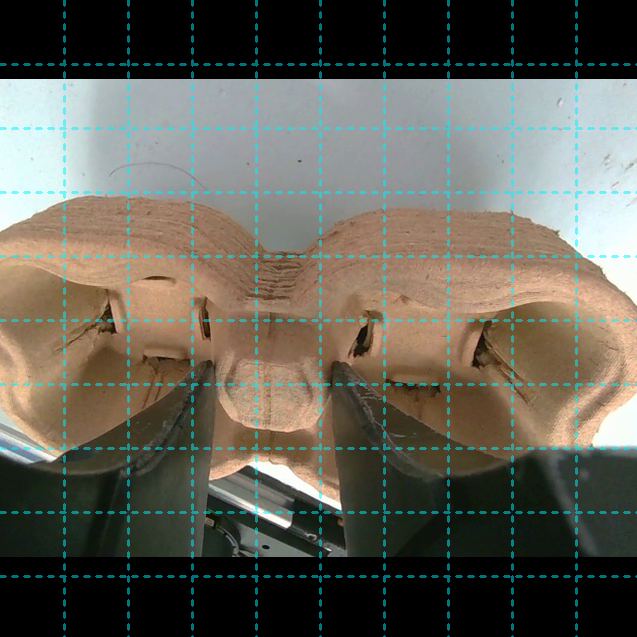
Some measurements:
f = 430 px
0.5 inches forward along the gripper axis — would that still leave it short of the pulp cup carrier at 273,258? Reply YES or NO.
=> YES
